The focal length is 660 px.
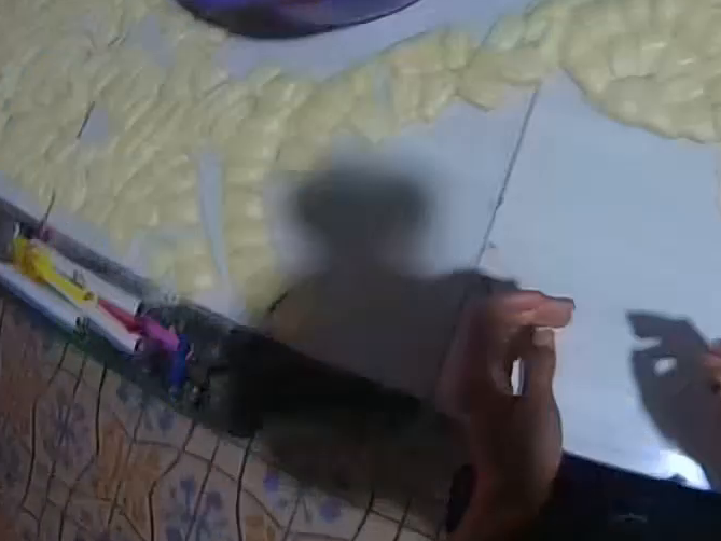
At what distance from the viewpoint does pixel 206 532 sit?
1.563 metres

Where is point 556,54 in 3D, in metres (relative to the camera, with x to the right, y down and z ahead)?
(0.179, -0.199, 0.569)

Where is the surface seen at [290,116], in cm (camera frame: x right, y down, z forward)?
(-7.1, -14.9, 64.0)

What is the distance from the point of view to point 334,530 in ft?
4.871

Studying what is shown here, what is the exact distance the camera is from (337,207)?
0.615m

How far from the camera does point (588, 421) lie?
529 mm

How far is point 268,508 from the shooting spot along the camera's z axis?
1.536 metres

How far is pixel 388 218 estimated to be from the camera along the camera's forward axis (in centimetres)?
60.4

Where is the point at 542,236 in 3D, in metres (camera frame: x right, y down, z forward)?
(0.158, -0.028, 0.563)

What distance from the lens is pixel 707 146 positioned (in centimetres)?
51.4

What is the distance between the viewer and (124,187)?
2.246 feet

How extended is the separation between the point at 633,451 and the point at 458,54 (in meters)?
0.396

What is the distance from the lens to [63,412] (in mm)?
1753
